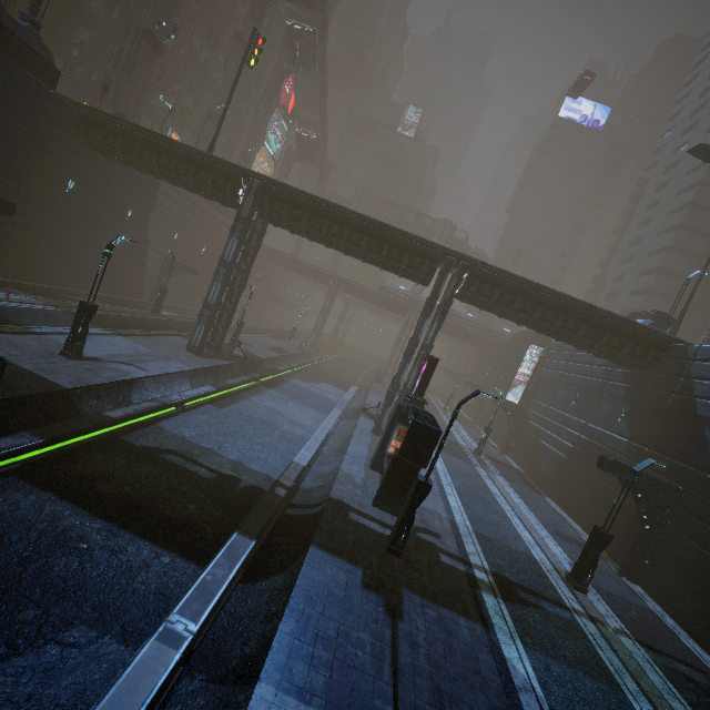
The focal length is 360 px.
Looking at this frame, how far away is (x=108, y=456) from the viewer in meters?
11.7

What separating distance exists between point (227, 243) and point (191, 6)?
40.0m

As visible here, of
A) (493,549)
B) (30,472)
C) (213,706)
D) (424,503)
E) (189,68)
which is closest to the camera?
(213,706)

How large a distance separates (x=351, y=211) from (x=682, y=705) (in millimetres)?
23208

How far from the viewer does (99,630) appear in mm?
6652

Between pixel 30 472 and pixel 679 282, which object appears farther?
pixel 679 282

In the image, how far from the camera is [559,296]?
20797 millimetres

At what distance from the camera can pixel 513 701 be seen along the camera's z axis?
24.6 feet

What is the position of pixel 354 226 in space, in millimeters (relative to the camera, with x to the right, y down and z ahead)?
(-34, -7805, 21625)

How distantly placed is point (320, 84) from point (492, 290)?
155 ft

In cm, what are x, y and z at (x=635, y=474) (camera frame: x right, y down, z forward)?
(1033, 440, 1309)

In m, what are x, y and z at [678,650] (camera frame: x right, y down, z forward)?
(11.11, 10.16, 12.20)

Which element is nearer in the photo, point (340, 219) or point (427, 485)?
point (427, 485)

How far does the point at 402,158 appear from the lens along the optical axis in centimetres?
7862

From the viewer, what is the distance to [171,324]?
30.0m

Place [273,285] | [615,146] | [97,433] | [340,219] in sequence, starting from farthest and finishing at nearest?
[615,146] → [273,285] → [340,219] → [97,433]

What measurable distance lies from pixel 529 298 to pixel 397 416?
37.0 ft

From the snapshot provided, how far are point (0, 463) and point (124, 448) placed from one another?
343 centimetres

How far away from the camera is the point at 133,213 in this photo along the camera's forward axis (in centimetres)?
3056

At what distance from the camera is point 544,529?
18.4 m

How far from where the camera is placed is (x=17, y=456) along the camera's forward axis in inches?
380

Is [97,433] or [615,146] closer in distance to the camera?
[97,433]

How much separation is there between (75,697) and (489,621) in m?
9.22
